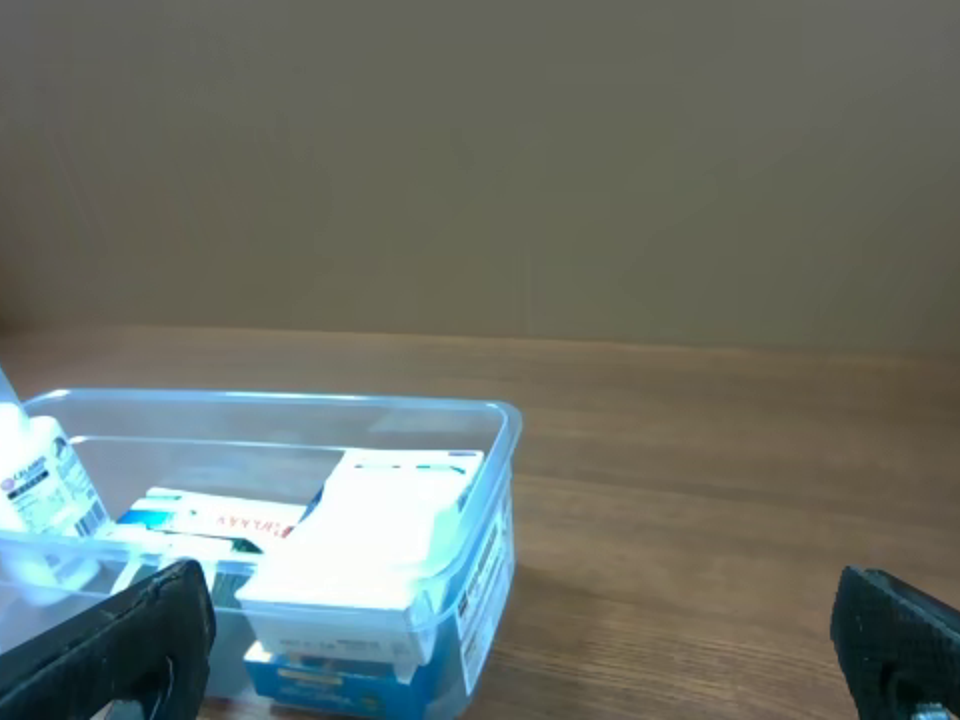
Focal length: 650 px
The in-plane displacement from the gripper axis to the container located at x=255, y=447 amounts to 0.177 m left and 0.144 m down.
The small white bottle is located 0.365 m from the end effector's fingertips.
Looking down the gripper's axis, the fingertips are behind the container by 0.267 m.
